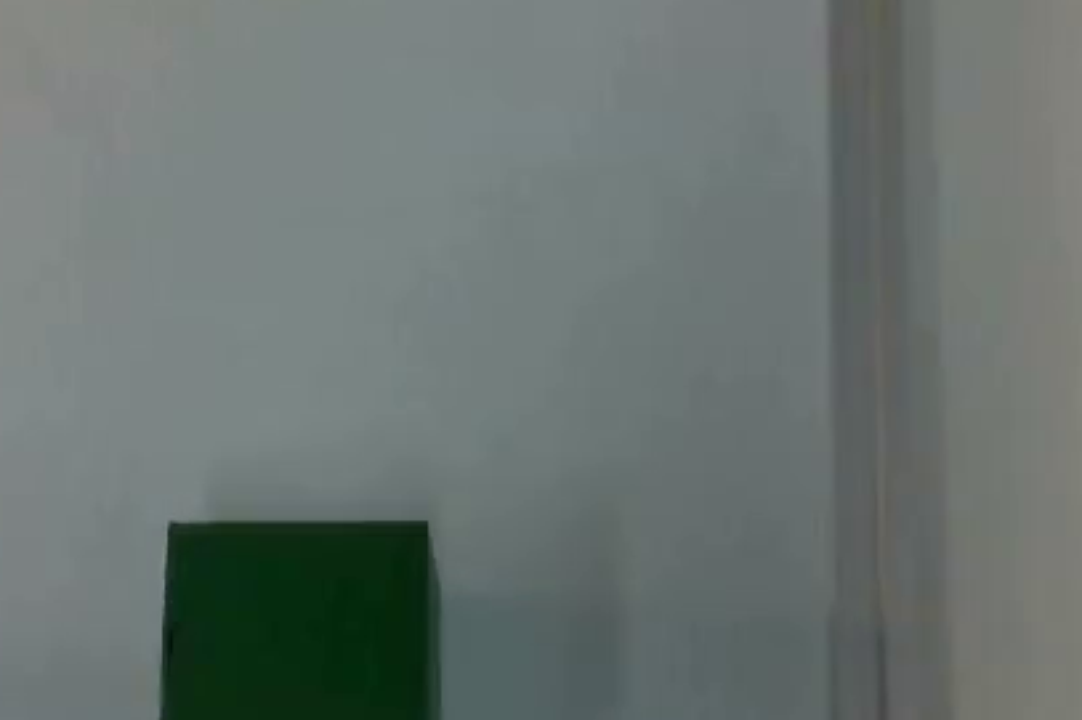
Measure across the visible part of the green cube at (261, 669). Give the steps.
Physical span ≈ 5.0 cm
Edges: (163, 669), (437, 669)
Span in pixels = 437 - 163 = 274 px
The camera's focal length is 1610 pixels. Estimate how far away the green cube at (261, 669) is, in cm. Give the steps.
Depth = focal length · physical span / span in pixels = 1610 · 5.0 / 274 = 29.4 cm
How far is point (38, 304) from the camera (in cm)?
37.7
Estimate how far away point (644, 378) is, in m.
0.36
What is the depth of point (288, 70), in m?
0.39
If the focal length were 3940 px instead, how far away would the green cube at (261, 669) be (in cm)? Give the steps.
Depth = focal length · physical span / span in pixels = 3940 · 5.0 / 274 = 71.9 cm
